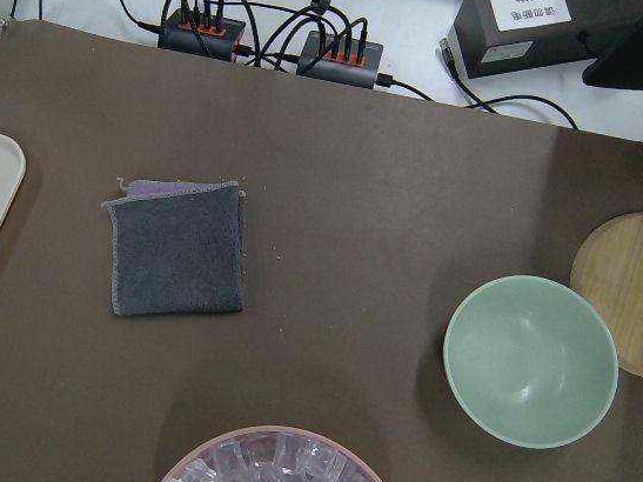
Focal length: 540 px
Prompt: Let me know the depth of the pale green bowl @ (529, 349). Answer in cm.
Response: 47.5cm

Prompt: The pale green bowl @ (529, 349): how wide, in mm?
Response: 132mm

